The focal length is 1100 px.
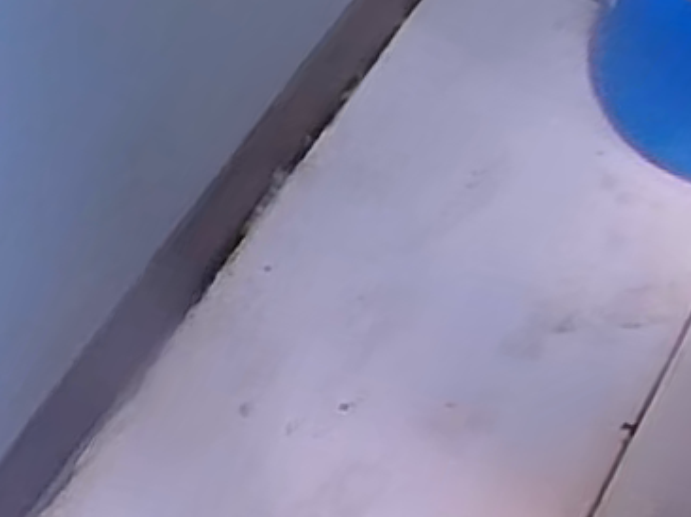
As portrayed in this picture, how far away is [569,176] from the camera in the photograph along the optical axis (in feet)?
2.684

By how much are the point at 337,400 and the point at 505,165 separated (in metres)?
0.218

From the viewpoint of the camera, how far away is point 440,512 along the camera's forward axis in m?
0.727

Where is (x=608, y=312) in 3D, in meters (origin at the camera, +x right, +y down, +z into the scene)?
(0.181, 0.037, 0.775)

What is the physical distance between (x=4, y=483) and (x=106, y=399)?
0.290 ft

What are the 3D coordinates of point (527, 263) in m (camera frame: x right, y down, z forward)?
(0.128, 0.004, 0.787)

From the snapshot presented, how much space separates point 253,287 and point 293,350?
0.056 m

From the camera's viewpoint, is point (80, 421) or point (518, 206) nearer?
point (80, 421)

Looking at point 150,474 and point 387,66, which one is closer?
point 150,474

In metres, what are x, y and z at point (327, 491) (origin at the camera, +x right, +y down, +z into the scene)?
(-0.012, 0.156, 0.732)

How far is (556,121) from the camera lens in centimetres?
83.2

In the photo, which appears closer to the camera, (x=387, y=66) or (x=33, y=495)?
(x=33, y=495)

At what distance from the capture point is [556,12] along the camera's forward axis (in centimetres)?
86.9

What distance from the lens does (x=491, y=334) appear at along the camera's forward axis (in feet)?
2.511

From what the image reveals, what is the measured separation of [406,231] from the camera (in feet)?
2.611

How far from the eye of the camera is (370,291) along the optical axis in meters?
0.777

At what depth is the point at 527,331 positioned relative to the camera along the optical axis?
769mm

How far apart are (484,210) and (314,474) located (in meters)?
0.229

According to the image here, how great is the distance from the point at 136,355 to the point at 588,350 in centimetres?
31.0

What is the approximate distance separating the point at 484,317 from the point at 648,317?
0.112 m

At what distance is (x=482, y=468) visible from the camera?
0.738m
